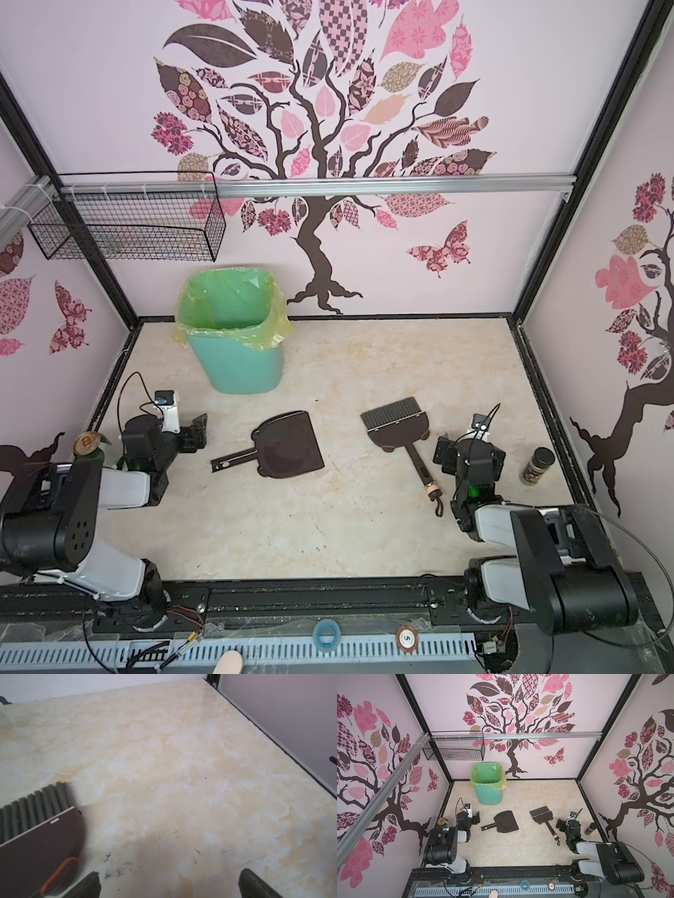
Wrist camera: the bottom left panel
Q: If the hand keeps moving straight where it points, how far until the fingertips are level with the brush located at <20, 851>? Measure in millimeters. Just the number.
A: 37
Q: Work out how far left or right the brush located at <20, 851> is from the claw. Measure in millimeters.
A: left: 136
